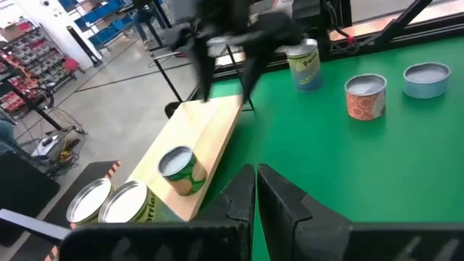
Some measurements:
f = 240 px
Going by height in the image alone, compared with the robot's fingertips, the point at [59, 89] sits higher.
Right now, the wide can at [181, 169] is 25.9 cm from the gripper tips.
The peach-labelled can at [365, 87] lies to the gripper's right.
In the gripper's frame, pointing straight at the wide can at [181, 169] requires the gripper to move down.
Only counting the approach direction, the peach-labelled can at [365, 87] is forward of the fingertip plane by 31.4 cm.
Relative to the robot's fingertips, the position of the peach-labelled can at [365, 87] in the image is higher.
